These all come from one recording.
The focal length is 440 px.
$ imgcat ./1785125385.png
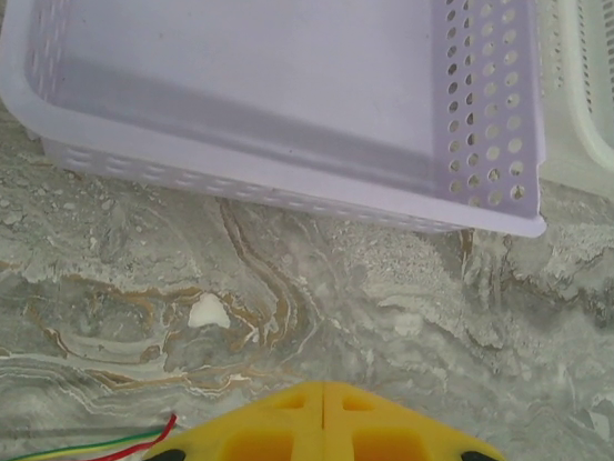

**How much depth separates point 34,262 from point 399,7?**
~13.4 centimeters.

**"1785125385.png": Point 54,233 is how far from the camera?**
~19.7 centimeters.

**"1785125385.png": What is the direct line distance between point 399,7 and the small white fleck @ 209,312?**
~26.0 centimeters.

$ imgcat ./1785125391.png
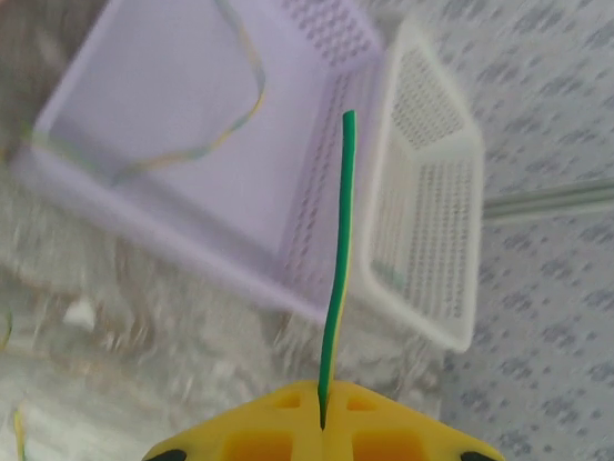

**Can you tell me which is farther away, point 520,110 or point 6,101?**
Point 520,110.

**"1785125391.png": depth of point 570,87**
~57.5 centimeters.

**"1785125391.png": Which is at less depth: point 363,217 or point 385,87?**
Point 363,217.

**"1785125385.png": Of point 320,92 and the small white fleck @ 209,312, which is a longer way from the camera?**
Point 320,92.

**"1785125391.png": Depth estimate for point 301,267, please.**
~41.6 centimeters.

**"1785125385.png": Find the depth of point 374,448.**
~7.1 centimeters.

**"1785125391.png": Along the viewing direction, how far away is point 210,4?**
~41.9 centimeters.

